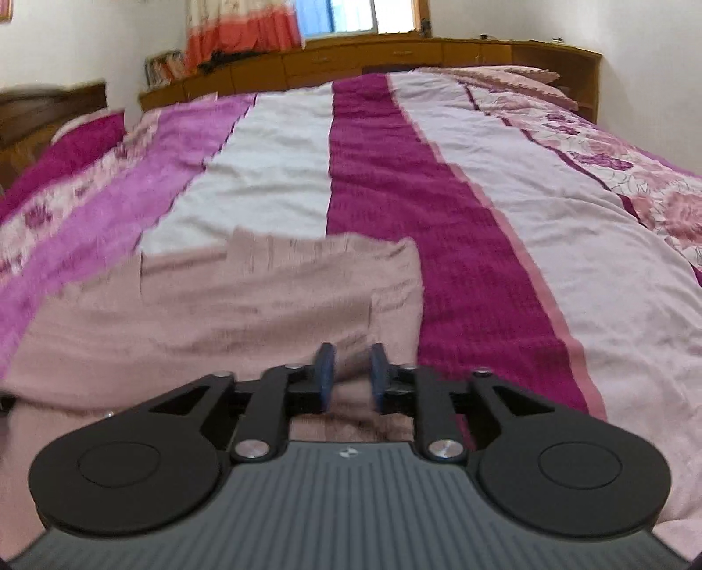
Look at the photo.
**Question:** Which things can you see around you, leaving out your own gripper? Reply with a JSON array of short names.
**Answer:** ["bed", "striped and floral bedding", "folded pale pink fabric", "wooden headboard", "curtain", "window"]

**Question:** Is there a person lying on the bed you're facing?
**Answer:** No, nobody can be seen lying on the bed.

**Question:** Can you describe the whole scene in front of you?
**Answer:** I'm looking across a bed covered in striped and floral bedding in white, purple, magenta and pink. A folded piece of pale pink fabric lies on the bed just beyond my black gripper. Wooden furniture runs along the far side of the bed, with a curtain and a bright window behind it.

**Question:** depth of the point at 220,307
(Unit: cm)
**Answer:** ~25.9 cm

